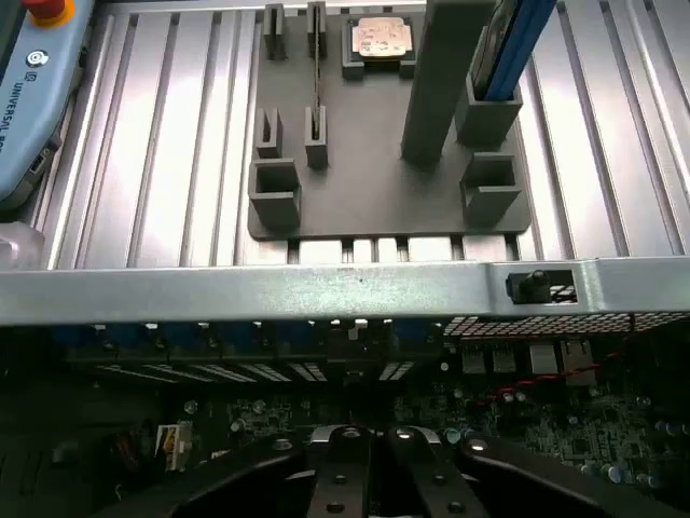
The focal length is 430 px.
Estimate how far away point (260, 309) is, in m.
0.12
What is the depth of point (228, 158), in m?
0.34
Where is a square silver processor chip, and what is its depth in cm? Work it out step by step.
Position in the image: (380, 38)
Endpoints: (352, 37), (411, 37)
Size in the image = 411 − 352 = 59 px
Real size ≈ 5.0 cm
Depth = focal length × real size / size in the image = 430 × 5.0 / 59 = 36.4 cm
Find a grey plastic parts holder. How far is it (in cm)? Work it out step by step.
Position in the image: (274, 178)
Endpoints: (274, 159), (274, 229)
Size in the image = 229 − 159 = 70 px
Real size ≈ 5.2 cm
Depth = focal length × real size / size in the image = 430 × 5.2 / 70 = 31.9 cm
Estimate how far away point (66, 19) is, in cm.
34.9
